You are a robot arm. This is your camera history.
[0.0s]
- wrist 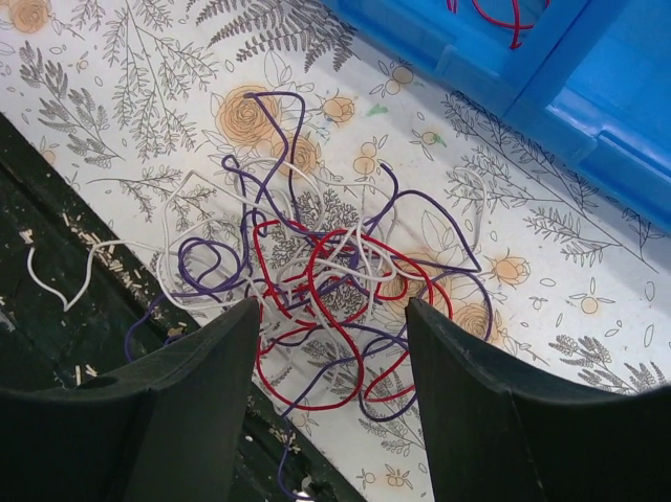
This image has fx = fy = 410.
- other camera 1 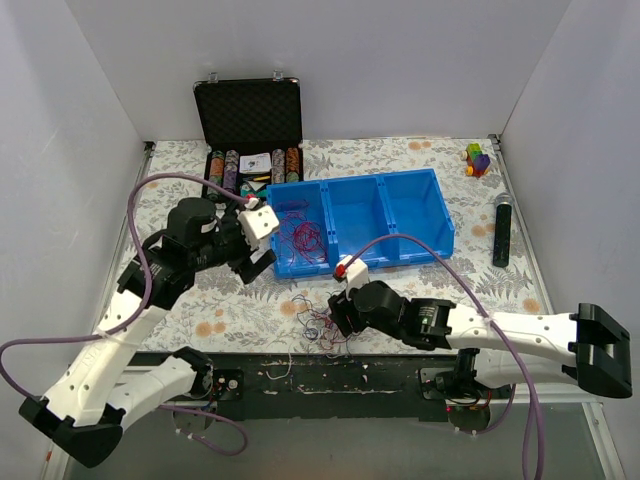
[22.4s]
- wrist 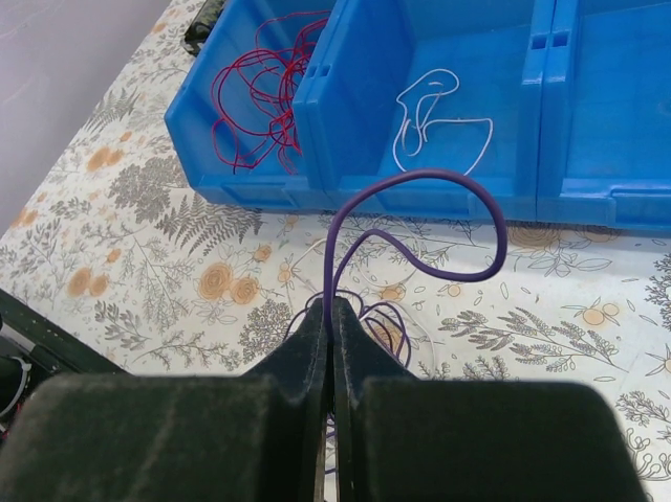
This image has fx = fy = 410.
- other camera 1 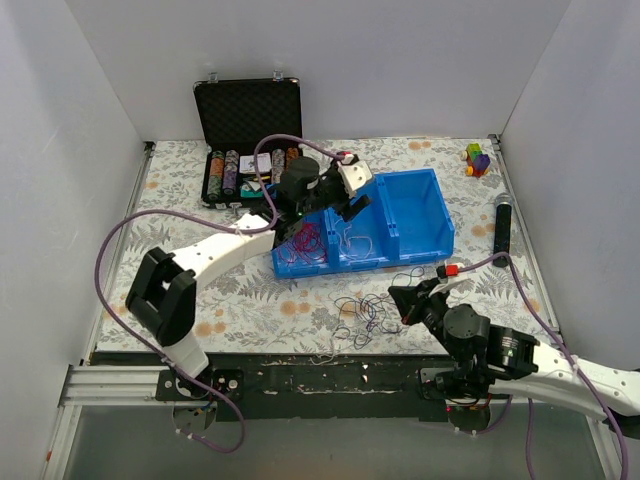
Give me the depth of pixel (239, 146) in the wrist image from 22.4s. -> Approximately 16.9 inches
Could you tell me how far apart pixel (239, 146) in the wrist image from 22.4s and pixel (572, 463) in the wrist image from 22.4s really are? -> Approximately 17.1 inches
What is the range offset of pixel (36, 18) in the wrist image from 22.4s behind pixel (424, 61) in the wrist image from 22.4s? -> Approximately 9.6 inches
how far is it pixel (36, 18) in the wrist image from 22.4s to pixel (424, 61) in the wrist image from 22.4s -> Approximately 25.7 inches
